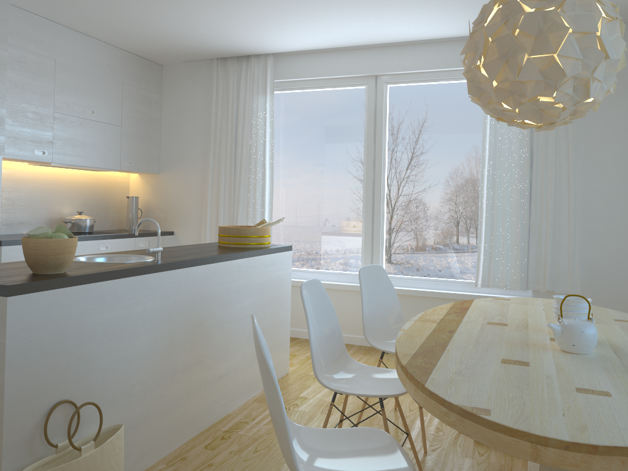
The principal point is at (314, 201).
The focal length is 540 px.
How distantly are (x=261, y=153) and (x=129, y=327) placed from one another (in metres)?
3.07

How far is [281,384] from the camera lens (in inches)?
149

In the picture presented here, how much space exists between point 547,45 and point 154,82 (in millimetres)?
4483

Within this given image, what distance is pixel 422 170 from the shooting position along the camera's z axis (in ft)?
15.9

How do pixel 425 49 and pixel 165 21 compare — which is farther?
pixel 425 49

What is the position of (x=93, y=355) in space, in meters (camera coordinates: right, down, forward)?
(-0.89, 0.63, 2.20)

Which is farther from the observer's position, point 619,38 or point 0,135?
point 0,135

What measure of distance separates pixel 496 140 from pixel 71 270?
3.46 meters

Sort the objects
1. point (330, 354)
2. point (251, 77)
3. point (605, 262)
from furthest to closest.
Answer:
point (251, 77), point (605, 262), point (330, 354)

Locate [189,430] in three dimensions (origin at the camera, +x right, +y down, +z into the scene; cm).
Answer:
(-65, 120, 285)

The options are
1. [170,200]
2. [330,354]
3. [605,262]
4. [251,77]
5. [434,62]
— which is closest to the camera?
[330,354]

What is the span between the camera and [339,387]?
233cm

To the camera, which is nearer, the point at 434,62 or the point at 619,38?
the point at 619,38

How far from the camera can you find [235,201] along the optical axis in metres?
5.29

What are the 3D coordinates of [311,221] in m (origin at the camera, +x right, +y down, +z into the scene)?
(-0.02, 0.19, 5.22)

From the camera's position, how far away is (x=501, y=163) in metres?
4.43

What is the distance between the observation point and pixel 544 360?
6.18 feet

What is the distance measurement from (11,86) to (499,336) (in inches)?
151

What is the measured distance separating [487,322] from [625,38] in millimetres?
2963

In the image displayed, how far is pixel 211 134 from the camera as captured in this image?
5.44 m

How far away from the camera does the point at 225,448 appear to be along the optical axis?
109 inches

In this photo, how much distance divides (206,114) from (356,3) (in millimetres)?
2242

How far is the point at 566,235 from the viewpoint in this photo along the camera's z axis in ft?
14.0
